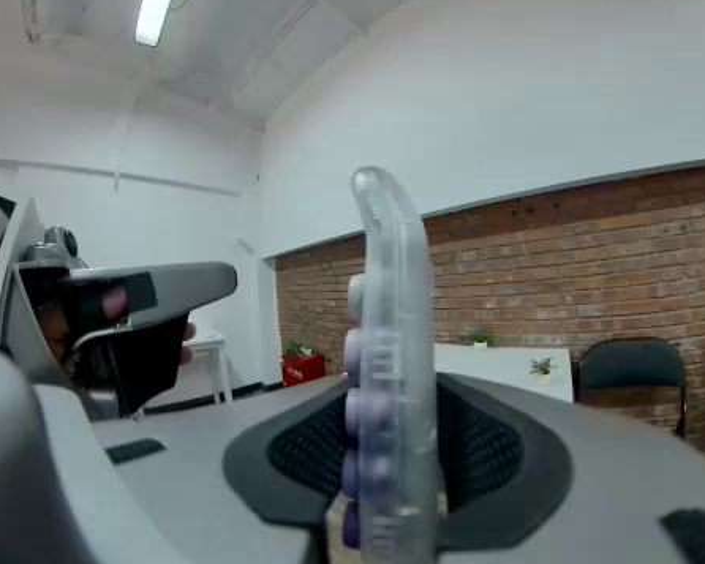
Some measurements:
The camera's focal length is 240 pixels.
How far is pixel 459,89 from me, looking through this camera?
2.8 feet.
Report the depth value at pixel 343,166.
4.8 feet.
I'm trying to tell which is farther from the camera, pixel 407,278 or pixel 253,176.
Pixel 253,176.
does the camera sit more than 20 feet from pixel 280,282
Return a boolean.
False
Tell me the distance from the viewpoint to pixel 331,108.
5.1 feet.
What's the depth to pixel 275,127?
7.4 feet.
